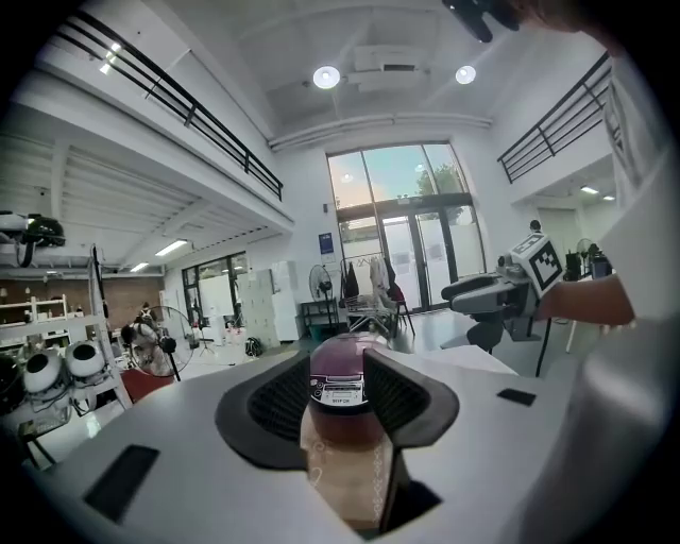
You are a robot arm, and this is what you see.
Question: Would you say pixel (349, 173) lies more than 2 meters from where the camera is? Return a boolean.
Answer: true

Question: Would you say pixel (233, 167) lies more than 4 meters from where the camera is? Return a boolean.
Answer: false

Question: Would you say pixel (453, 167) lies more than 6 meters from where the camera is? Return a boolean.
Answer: false

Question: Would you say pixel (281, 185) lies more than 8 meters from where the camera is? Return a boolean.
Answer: false

